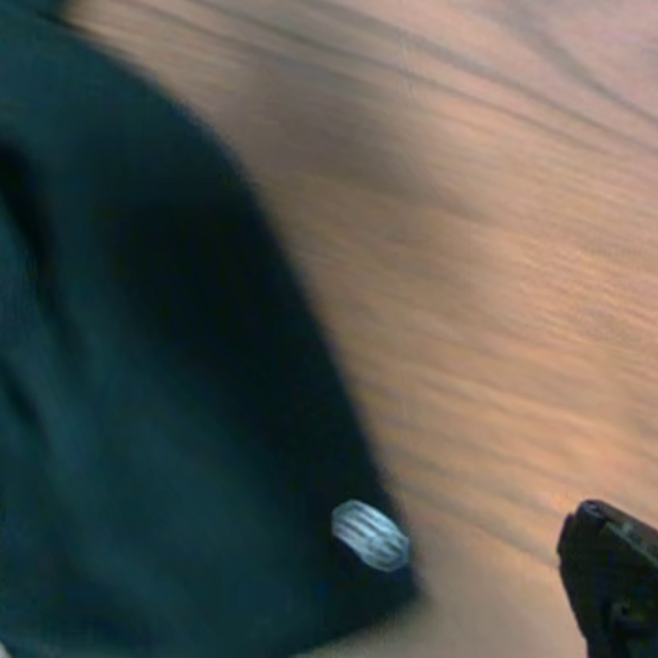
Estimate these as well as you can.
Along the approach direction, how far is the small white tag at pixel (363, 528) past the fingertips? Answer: Approx. 0.10 metres.
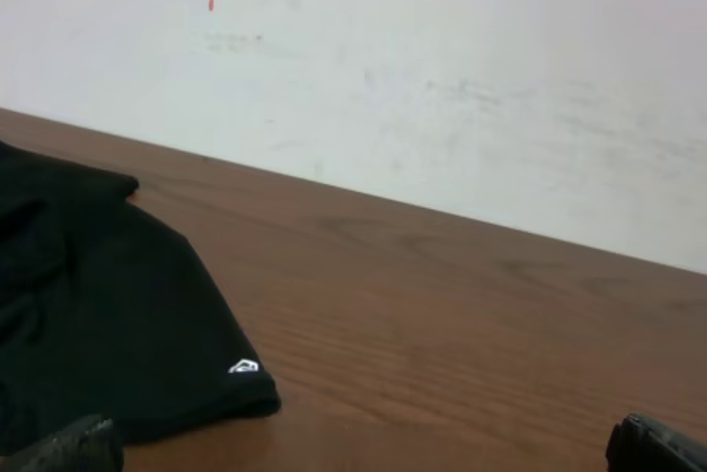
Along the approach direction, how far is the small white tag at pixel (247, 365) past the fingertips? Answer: Approx. 0.18 metres.
